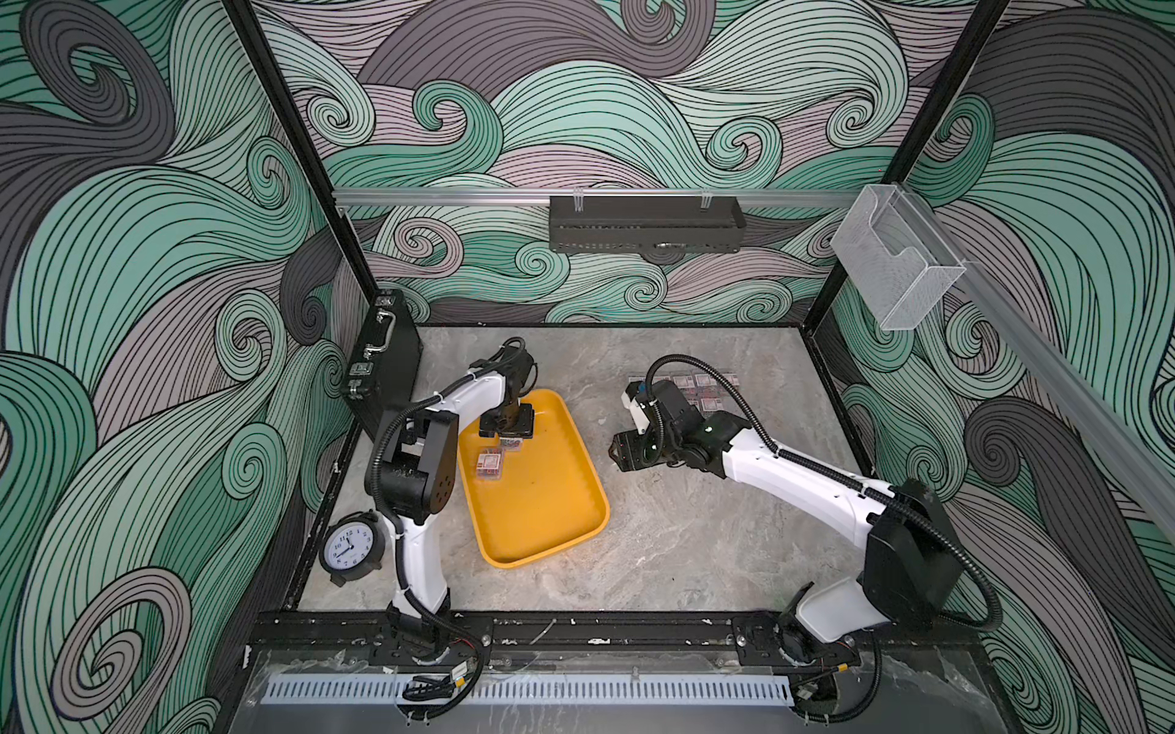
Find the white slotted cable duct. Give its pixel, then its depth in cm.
(533, 689), 71.3 cm
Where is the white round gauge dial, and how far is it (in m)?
(351, 545), 0.829 m
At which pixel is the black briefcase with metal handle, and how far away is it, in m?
(378, 387), 0.868 m
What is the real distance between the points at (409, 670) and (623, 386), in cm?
69.9
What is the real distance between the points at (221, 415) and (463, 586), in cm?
49.5
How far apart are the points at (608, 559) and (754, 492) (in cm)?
33.8
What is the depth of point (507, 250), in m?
1.10
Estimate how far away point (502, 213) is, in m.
1.03
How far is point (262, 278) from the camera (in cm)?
79.3
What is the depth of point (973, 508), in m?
0.77
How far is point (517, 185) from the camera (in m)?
0.97
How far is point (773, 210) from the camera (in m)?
1.02
